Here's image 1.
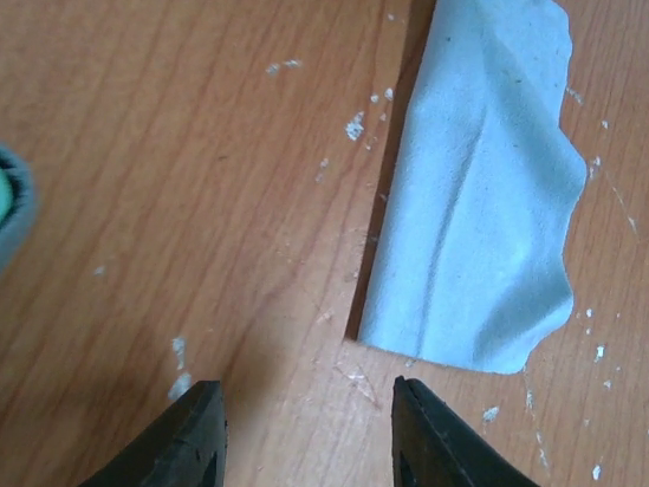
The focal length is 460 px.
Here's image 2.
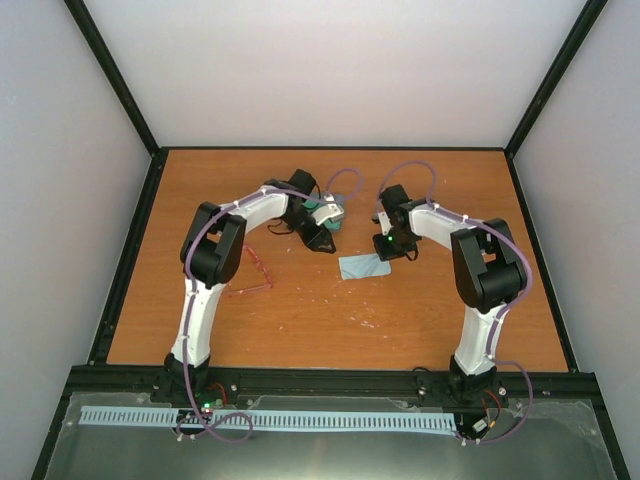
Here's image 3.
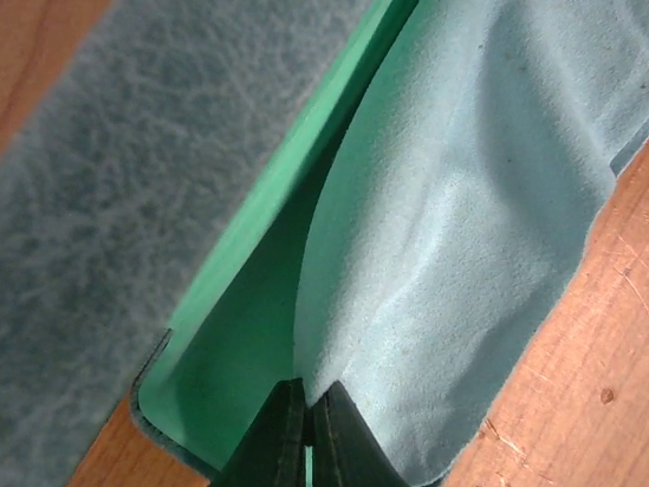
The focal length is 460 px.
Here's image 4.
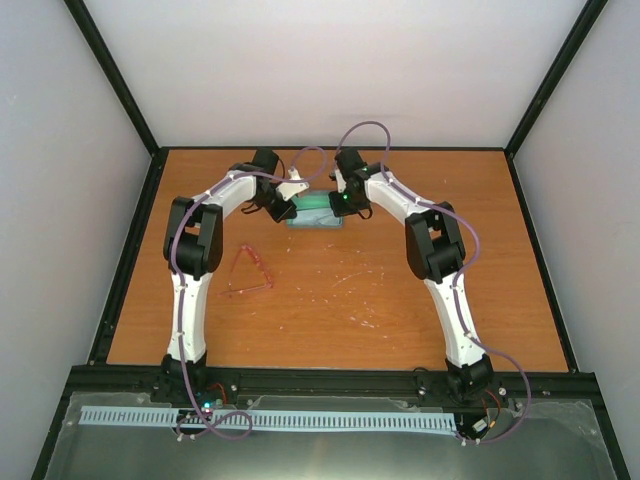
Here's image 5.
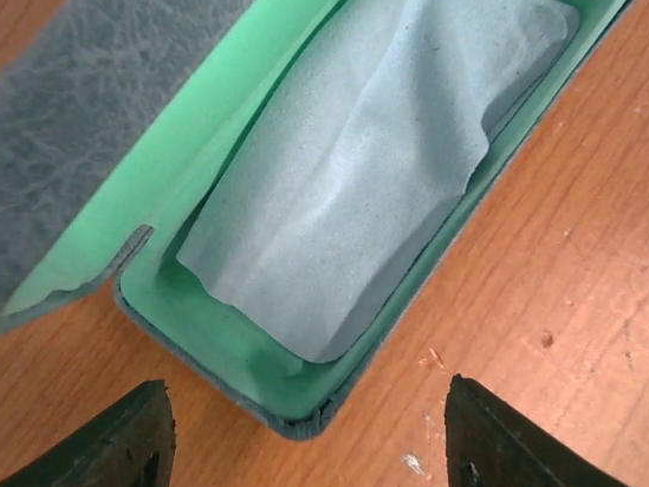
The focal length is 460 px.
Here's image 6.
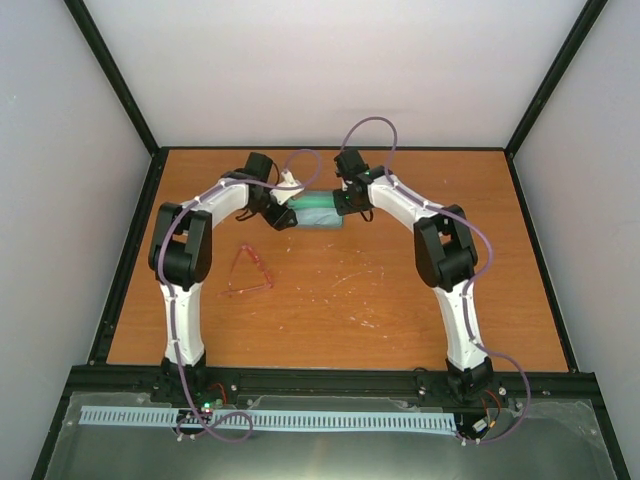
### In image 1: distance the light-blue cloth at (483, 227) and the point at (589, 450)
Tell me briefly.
About 3.6 inches, straight-line.

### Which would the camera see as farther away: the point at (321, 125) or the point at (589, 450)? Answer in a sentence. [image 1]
The point at (589, 450) is further.

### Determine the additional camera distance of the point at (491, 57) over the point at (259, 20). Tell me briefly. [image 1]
About 1.1 inches.

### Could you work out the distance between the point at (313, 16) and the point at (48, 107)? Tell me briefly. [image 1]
roughly 2.9 inches

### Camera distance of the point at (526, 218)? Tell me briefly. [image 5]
About 5.8 inches from the camera.

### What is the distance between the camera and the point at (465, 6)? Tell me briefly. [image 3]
Approximately 4.5 inches.

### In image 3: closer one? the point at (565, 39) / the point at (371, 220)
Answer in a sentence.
The point at (371, 220) is nearer.

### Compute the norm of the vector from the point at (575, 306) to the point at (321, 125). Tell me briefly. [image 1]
~4.4 inches

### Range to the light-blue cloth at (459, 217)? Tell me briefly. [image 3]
Depth: 4.7 inches.

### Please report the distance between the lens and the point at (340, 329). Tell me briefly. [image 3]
Depth: 4.1 inches.

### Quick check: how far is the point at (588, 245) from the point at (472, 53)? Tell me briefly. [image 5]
Close to 2.7 inches.

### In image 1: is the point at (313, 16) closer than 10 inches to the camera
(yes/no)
yes

